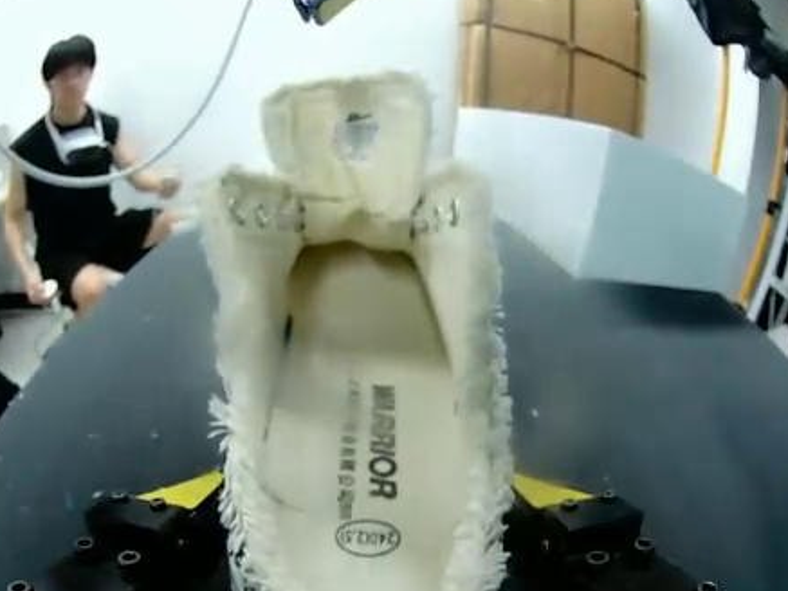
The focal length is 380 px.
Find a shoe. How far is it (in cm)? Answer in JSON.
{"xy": [363, 415], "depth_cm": 13.1}
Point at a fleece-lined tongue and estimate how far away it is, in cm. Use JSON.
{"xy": [320, 136], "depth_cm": 16.6}
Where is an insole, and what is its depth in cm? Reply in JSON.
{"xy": [363, 460], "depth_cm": 11.6}
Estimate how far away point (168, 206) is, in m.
1.444
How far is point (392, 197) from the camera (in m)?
0.171
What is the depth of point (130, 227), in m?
1.175
